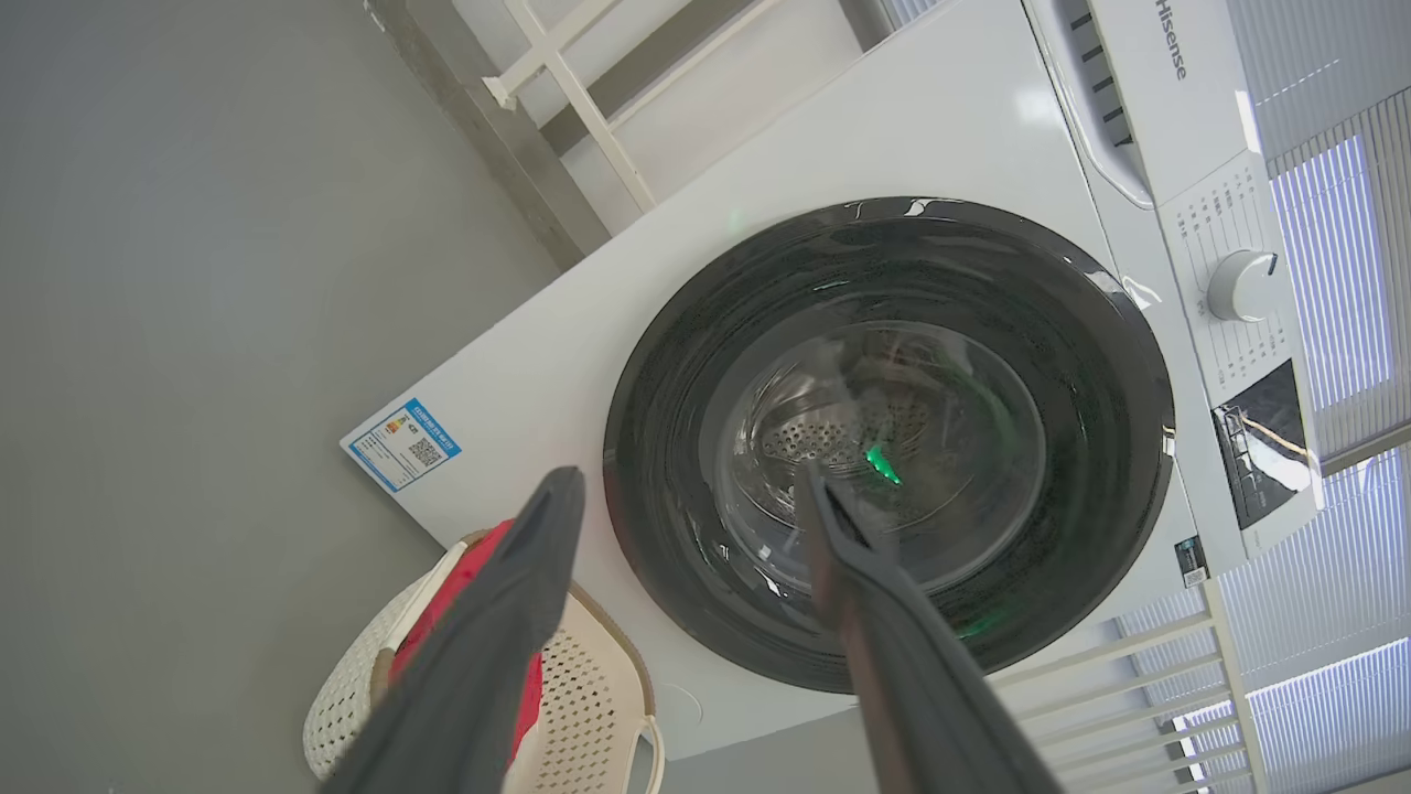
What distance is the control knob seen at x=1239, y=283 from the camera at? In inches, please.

14.9 in

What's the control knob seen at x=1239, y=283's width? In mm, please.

50 mm

